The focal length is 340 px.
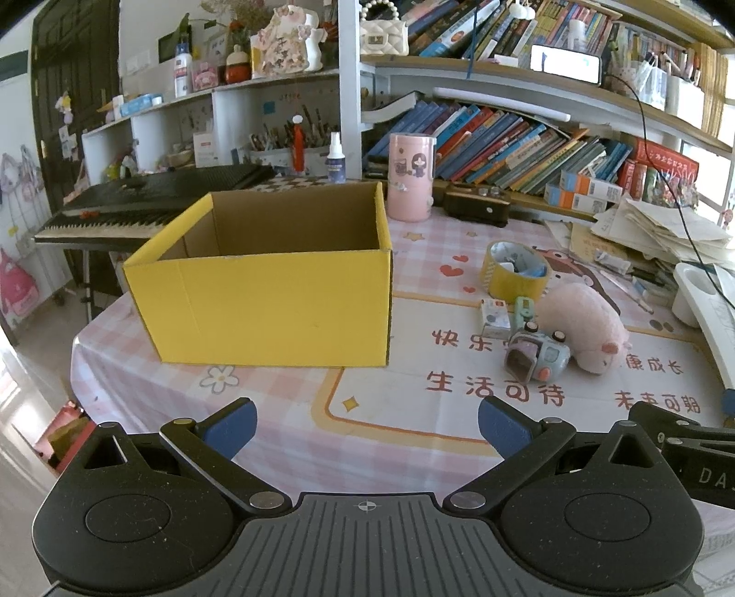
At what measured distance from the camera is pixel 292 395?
290 mm

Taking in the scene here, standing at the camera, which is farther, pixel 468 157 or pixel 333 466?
pixel 468 157

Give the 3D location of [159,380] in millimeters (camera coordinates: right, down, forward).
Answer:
(-213, 65, 297)

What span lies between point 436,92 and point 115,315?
0.726 meters

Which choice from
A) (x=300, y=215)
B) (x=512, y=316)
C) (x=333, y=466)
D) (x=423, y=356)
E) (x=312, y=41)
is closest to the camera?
(x=333, y=466)

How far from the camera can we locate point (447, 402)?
0.285m

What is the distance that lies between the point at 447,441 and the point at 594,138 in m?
0.762

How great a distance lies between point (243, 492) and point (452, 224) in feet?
2.047

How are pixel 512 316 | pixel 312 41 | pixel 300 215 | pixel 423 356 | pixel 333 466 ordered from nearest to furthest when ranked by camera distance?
pixel 333 466, pixel 423 356, pixel 512 316, pixel 300 215, pixel 312 41

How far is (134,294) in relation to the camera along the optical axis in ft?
0.863

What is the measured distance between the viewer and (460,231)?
59.2 cm

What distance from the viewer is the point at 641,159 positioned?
0.572m

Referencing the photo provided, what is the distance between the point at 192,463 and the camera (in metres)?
0.070

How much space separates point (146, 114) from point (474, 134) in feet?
3.501

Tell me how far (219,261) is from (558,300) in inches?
12.15

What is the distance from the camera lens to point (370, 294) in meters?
0.268

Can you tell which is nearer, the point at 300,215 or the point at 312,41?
the point at 300,215

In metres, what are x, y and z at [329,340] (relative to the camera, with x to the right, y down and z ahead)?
(-0.035, 0.020, 0.294)

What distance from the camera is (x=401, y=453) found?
0.803 ft

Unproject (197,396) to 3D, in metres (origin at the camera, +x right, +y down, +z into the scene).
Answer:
(-0.159, 0.074, 0.284)

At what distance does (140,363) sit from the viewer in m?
0.315

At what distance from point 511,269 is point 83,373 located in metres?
0.619
